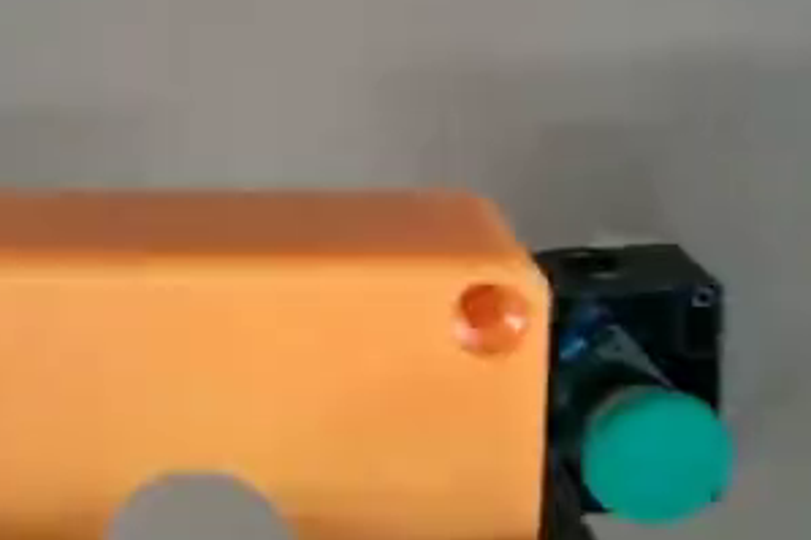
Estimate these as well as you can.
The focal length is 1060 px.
<question>teleop here, will the green button fit between the pads at 80 mm open? Return a boolean.</question>
<answer>True</answer>
<question>distance from camera to the green button (millimetres)? A rough figure will do. Answer in a sentence.</question>
<answer>The green button is at a depth of 272 mm.</answer>
<question>what is distance of the orange box to the camera
Report lengths in millimetres. A rough figure will do. Answer in a sentence.</question>
<answer>The orange box is at a depth of 114 mm.</answer>
